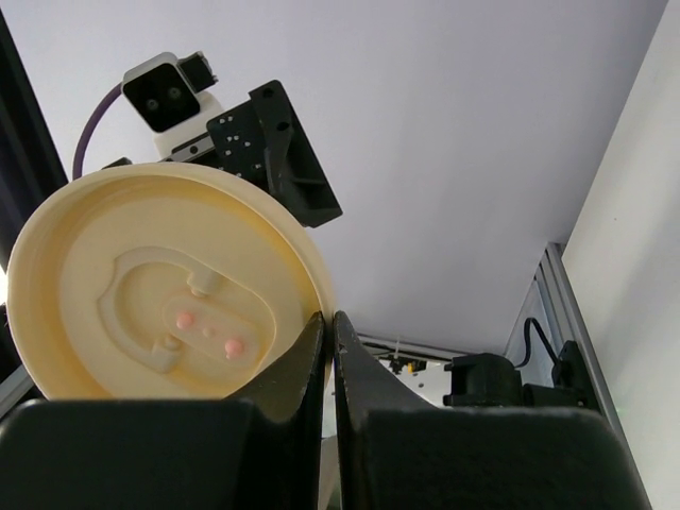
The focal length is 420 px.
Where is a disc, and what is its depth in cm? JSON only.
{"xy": [160, 288], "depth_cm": 15.4}
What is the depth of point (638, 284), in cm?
40.8
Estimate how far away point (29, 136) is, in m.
1.75
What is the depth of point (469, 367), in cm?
49.0
